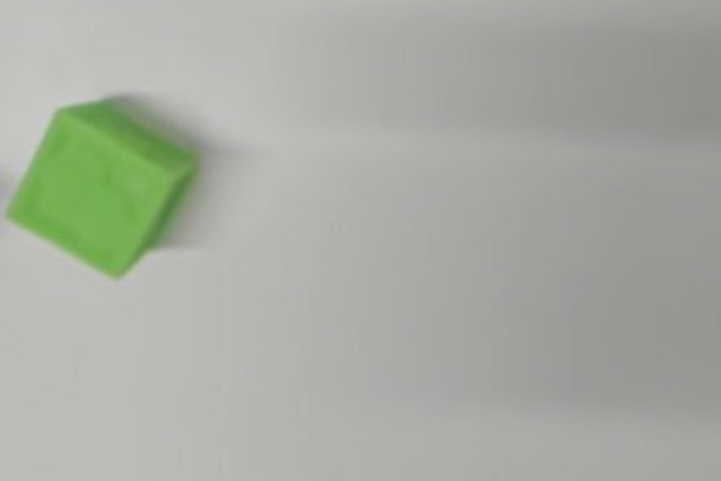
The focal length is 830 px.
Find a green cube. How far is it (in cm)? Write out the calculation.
Pixel: (101, 191)
Endpoints: (67, 249), (137, 124)
Apparent size = √((137 − 67)² + (249 − 124)²) = 143 px
Actual size ≈ 6.8 cm
Depth = focal length × actual size / apparent size = 830 × 6.8 / 143 = 39.5 cm
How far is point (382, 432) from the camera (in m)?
0.448
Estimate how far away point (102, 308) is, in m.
0.428
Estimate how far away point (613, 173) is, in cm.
41.0
